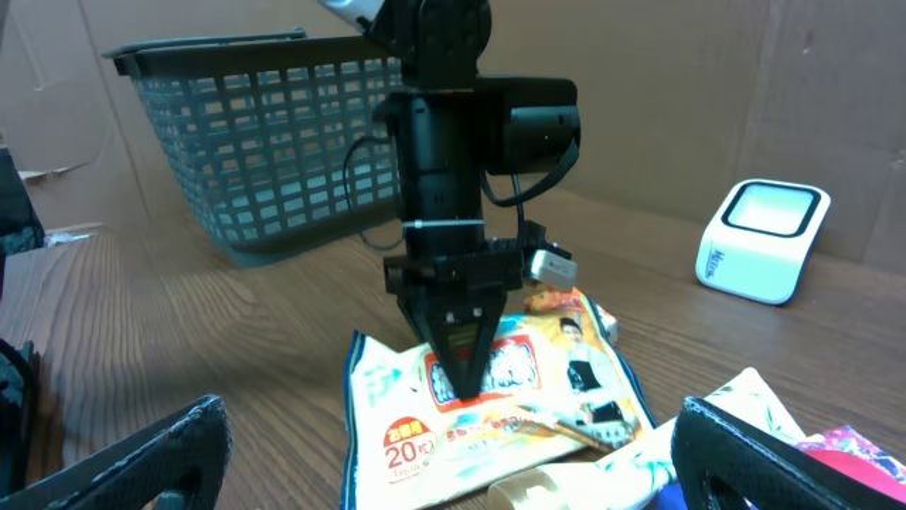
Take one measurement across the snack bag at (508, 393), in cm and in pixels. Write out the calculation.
Actual size ≈ 20.5 cm
Edge pixels: (347, 429), (628, 367)
Size in the image = √((628 − 347)² + (429 − 367)²) = 288 px
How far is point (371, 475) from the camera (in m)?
0.286
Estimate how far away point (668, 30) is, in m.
0.603
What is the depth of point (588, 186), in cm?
78.7
